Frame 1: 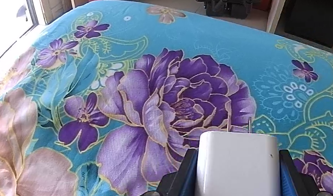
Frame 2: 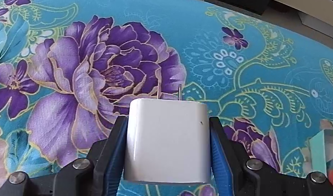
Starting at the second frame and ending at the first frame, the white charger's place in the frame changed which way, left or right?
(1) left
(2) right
2
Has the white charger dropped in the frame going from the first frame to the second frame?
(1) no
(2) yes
1
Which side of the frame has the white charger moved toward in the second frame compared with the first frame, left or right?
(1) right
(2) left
2
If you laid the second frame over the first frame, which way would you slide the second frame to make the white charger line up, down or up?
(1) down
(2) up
1
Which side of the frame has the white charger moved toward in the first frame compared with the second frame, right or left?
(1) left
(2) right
2
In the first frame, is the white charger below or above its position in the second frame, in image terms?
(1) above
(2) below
2
